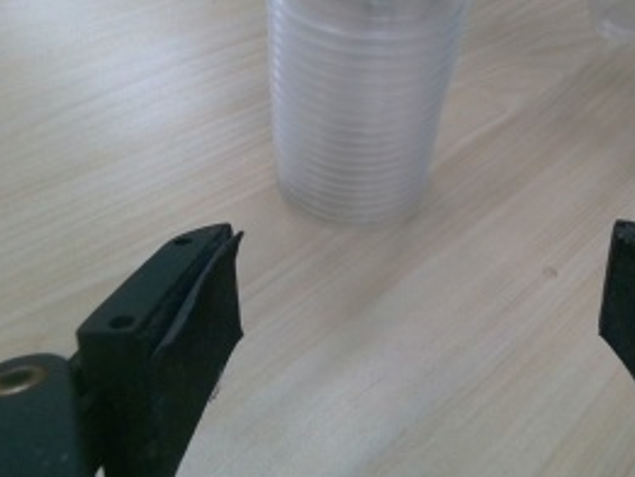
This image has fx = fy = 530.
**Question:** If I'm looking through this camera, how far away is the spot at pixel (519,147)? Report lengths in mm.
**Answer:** Estimated at 269 mm.

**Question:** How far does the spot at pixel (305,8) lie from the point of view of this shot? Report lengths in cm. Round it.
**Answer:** Maybe 16 cm.

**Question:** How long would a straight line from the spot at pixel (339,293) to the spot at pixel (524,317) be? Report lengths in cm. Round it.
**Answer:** Straight line: 7 cm.

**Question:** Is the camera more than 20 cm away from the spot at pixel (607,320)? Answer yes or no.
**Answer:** No.

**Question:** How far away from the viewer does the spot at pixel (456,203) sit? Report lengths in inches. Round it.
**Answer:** Close to 10 in.

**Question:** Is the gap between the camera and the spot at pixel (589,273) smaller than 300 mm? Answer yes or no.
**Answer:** Yes.

